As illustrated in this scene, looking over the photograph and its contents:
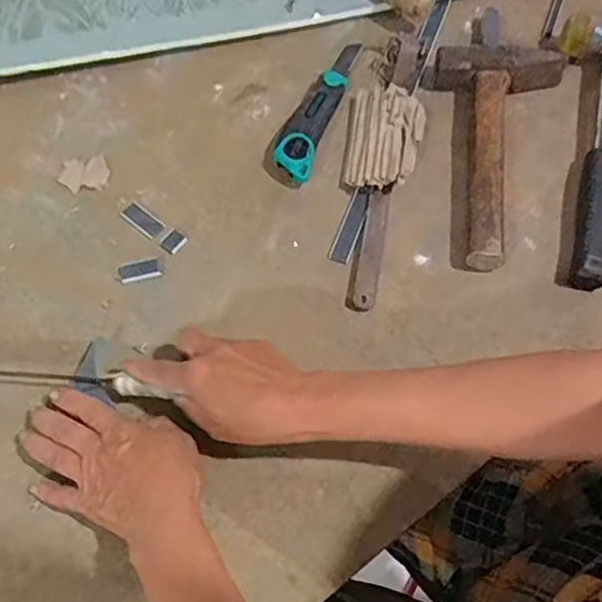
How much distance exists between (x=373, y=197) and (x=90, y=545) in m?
0.375

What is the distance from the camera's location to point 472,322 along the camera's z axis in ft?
1.742

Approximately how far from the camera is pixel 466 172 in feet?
1.934

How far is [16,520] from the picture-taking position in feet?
1.555

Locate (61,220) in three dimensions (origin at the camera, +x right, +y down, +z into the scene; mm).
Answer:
(-218, -72, 599)

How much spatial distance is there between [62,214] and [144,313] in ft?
0.432

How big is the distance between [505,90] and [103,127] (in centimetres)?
38.7

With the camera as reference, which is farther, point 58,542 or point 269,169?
point 269,169

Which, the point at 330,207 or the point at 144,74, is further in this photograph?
the point at 144,74

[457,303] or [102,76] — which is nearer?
[457,303]

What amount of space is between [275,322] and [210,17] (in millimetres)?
348

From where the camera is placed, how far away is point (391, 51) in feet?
2.187

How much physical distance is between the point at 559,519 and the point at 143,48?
1.929 feet

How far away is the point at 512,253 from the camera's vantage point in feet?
1.836

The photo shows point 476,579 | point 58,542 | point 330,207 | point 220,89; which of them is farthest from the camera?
point 220,89

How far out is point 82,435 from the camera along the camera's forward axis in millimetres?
470

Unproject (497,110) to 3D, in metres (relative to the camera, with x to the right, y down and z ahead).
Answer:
(0.182, -0.174, 0.597)

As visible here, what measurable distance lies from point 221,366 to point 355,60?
38.6 cm

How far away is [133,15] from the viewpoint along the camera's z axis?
27.14 inches

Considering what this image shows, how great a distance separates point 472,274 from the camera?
55.1 centimetres

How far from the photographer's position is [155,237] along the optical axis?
23.02 inches

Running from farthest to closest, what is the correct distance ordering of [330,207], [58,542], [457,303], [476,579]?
[330,207]
[457,303]
[58,542]
[476,579]

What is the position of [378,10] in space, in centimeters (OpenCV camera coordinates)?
(8.2, -29.9, 68.8)
